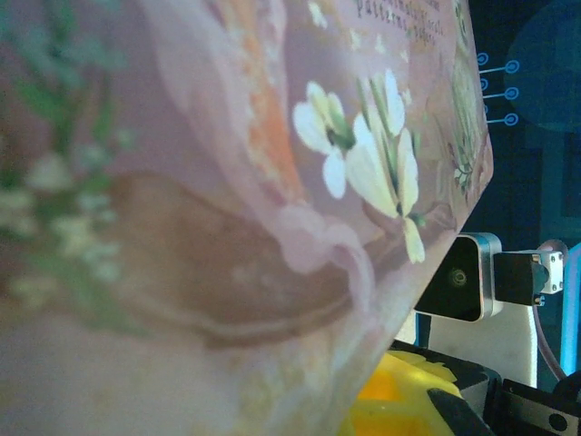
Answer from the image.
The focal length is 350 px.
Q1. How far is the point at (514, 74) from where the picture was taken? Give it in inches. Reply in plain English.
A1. The estimated depth of the point at (514, 74) from the camera is 19.8 in.

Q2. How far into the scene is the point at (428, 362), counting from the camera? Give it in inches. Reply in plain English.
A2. From where the picture was taken, the point at (428, 362) is about 6.1 in away.

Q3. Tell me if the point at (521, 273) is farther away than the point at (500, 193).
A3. No

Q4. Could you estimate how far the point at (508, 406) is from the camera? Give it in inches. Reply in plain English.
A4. By my estimate, the point at (508, 406) is 5.8 in from the camera.

